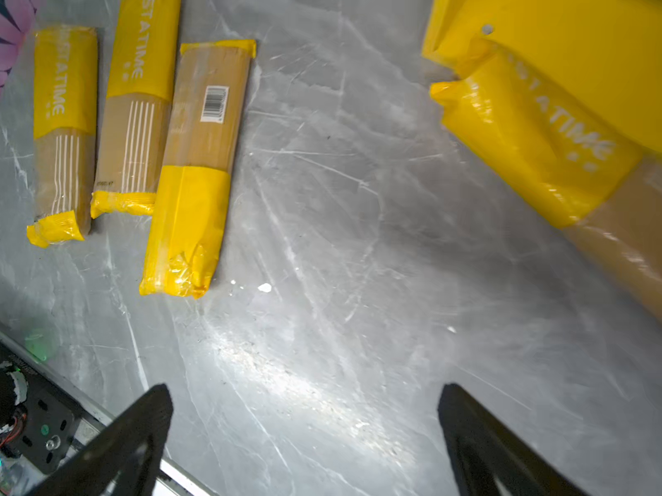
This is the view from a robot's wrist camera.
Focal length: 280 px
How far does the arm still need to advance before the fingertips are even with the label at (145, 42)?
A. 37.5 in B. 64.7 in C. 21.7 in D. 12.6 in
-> D
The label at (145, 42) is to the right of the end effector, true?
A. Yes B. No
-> B
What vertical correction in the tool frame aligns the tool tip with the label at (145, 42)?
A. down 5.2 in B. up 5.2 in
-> B
